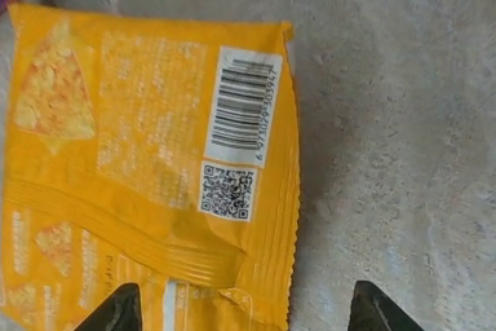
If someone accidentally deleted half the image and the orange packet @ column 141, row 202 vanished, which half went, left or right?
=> Left
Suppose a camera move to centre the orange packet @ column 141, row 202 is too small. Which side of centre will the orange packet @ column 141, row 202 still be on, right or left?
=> Left
